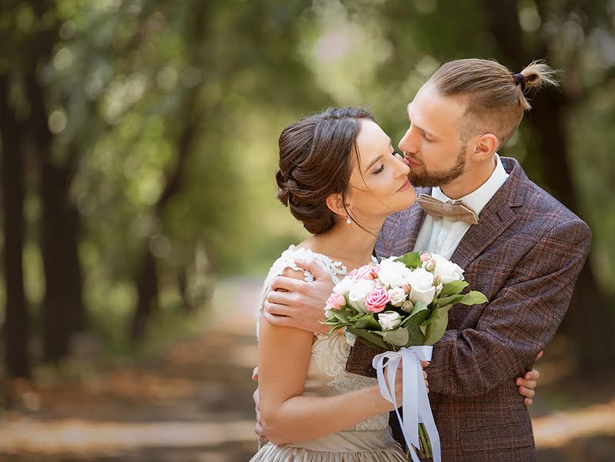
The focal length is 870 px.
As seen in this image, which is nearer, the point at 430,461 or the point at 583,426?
the point at 430,461

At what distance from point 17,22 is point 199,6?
404 centimetres

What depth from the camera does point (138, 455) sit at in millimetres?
10034

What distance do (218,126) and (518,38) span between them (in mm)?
12507

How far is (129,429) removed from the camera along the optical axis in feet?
38.1

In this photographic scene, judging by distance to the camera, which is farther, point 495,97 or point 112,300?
point 112,300

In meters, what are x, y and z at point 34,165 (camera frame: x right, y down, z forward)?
(-4.99, -1.21, 16.03)

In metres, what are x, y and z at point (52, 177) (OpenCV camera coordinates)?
(-4.60, -0.97, 15.81)

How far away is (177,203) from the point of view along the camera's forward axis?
23.3 meters

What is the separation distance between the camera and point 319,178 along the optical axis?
3.48 metres

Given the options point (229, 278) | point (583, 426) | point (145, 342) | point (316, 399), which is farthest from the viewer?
point (229, 278)

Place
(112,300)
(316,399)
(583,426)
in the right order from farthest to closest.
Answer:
1. (112,300)
2. (583,426)
3. (316,399)

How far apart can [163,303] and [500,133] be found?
2850 cm

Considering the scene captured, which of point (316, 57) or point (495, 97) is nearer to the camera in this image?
point (495, 97)

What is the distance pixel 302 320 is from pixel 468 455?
0.93 metres

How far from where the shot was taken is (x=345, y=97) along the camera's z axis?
2536cm

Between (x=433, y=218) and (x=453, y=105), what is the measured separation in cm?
55

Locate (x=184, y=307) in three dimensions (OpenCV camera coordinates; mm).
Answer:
(-4126, 2586, 29461)

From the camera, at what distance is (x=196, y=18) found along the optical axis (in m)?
9.80

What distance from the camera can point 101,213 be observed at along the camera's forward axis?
18790mm

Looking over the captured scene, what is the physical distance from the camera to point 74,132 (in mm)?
10901

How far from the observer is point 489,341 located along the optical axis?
3.37 metres

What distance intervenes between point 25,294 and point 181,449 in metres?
5.27
